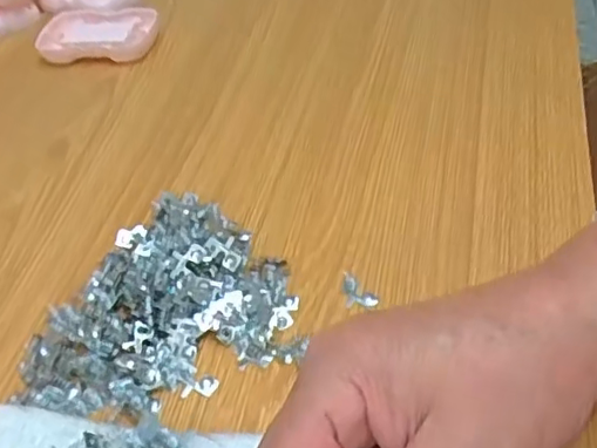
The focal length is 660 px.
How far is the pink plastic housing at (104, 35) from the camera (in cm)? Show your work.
Edges: (35, 40), (158, 33)
Real span ≈ 9.7 cm
Apparent span = √((158 − 35)² + (40 − 33)²) = 123 px
Depth = focal length × real span ÷ apparent span = 660 × 9.7 ÷ 123 = 52.0 cm
